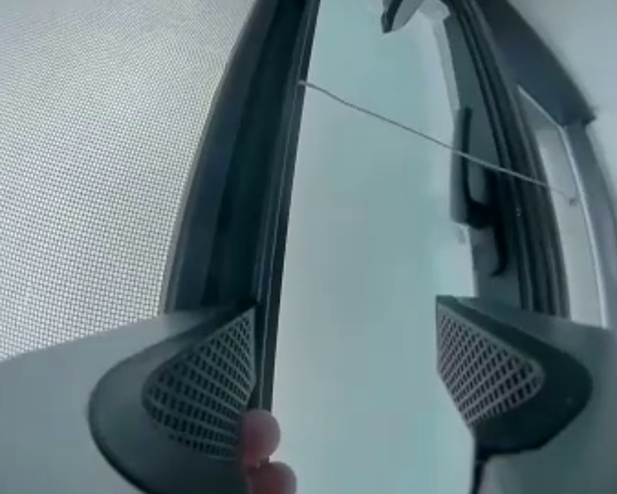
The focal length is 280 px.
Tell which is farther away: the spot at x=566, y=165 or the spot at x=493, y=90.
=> The spot at x=566, y=165
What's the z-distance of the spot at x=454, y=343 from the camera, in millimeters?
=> 92 millimeters
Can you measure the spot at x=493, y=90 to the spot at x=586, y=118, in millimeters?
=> 665 millimeters
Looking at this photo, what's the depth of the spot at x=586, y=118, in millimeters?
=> 507 millimeters
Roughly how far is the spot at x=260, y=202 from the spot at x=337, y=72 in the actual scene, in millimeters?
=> 216 millimeters
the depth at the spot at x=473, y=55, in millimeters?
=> 264 millimeters
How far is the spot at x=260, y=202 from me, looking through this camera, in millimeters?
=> 103 millimeters
